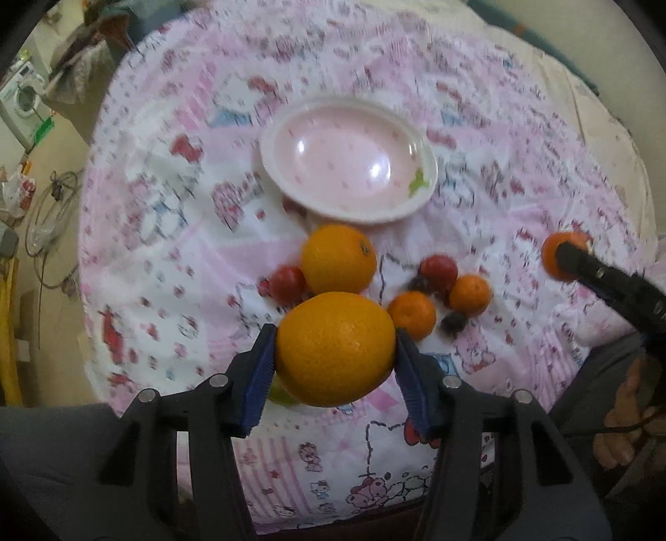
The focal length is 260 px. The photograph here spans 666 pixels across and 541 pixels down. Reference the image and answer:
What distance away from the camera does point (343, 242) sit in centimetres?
19.2

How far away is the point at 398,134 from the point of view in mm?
294

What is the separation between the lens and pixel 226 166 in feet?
0.78

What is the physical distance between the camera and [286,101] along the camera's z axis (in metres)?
0.28

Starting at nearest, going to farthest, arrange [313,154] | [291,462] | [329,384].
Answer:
1. [329,384]
2. [291,462]
3. [313,154]

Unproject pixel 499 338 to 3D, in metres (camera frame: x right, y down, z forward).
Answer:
(0.172, 0.074, 0.220)

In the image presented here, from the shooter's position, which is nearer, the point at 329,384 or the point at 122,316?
the point at 329,384

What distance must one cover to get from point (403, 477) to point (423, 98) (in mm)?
508

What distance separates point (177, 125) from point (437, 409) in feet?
1.15

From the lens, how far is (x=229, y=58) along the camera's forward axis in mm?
286

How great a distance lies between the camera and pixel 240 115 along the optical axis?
26.5 cm

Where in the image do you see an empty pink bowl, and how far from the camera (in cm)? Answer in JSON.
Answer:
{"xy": [350, 162], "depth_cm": 28.0}

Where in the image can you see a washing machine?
(23, 100)

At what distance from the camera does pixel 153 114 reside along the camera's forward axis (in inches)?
9.18

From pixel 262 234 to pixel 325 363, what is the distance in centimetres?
16.2

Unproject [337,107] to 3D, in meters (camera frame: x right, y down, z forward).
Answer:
(0.004, -0.208, 0.289)

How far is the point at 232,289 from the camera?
0.20 m

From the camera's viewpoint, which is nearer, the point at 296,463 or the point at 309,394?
the point at 309,394

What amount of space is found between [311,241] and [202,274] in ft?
0.32
